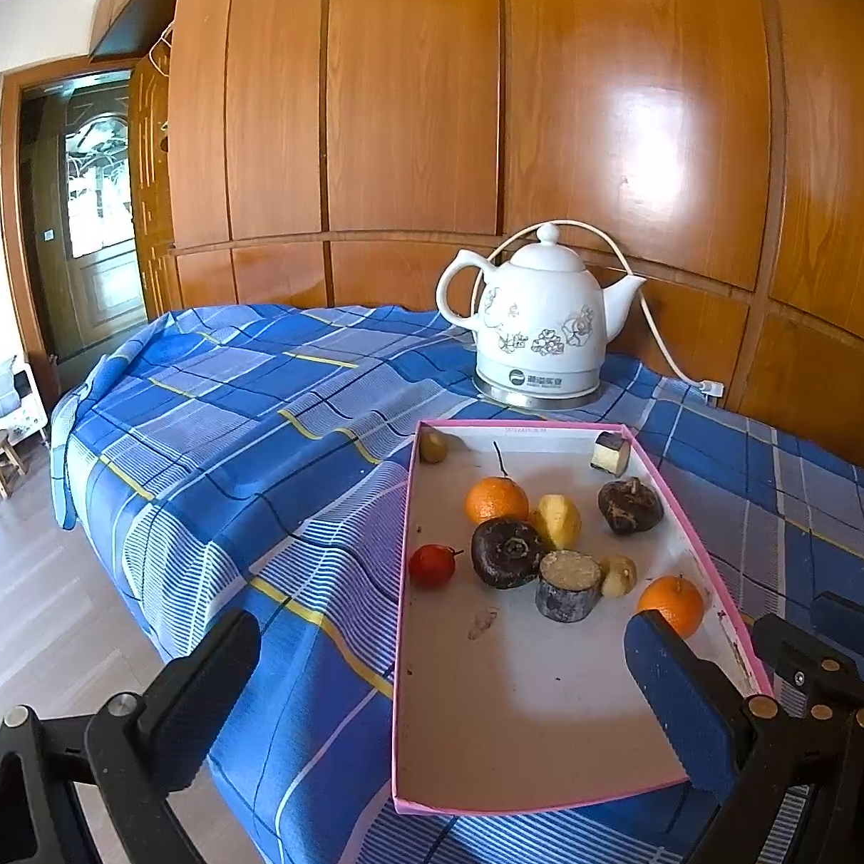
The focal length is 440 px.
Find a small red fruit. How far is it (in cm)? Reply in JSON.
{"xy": [435, 562], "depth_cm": 24.8}
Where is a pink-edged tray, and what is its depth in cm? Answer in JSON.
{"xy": [525, 713], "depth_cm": 19.1}
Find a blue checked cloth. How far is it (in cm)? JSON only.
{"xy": [232, 459], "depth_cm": 36.0}
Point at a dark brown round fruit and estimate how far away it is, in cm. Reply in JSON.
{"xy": [510, 549], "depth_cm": 25.1}
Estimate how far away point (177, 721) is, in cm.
6.3
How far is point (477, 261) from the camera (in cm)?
44.5
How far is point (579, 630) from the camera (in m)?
0.232
